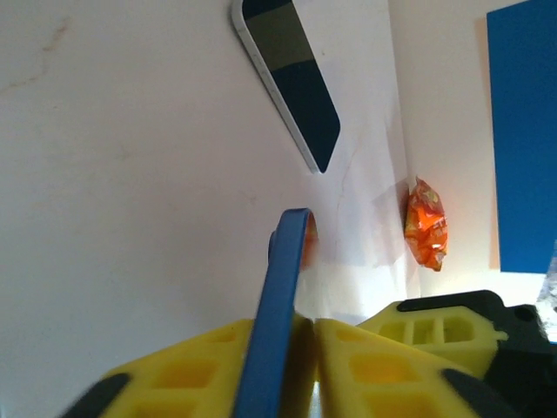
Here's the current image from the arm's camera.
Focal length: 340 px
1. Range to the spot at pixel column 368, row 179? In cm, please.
Roughly 41.1 cm
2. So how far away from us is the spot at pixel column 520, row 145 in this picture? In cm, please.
Roughly 52.5 cm
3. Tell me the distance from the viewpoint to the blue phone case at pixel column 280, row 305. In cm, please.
Roughly 6.7 cm
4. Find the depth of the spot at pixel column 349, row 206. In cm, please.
Roughly 35.6 cm
